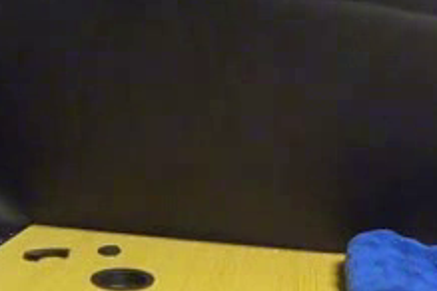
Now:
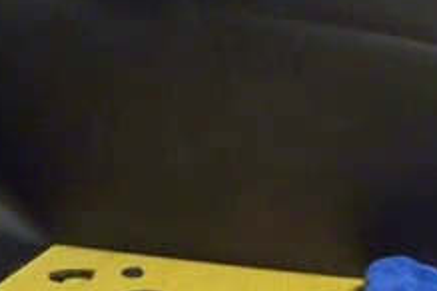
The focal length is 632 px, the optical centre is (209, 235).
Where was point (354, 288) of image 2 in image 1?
[334, 262]
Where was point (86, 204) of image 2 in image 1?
[62, 183]
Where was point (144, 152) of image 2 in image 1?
[118, 128]
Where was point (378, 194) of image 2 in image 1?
[357, 167]
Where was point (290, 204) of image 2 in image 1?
[268, 178]
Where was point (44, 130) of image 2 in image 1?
[17, 108]
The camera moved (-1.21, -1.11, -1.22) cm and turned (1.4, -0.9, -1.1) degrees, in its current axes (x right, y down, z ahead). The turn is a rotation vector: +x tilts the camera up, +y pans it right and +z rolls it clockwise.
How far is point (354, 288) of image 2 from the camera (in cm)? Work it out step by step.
Match in image 1: (334, 262)
Lens distortion: too large to triangulate
Depth ≈ 64.3 cm
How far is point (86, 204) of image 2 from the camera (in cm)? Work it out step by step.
Match in image 1: (62, 183)
Lens distortion: too large to triangulate
Depth ≈ 65.5 cm
